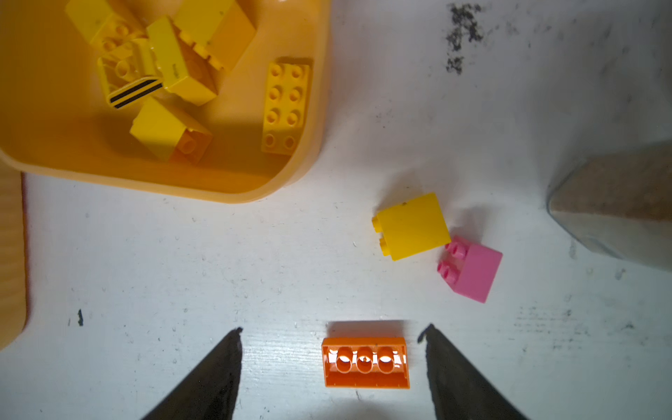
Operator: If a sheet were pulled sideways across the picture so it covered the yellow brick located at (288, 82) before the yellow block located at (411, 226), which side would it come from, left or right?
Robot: Left
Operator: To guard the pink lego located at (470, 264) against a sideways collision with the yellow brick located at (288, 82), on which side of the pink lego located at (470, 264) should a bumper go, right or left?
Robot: Left
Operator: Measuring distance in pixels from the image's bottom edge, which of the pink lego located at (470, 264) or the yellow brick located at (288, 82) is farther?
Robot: The yellow brick
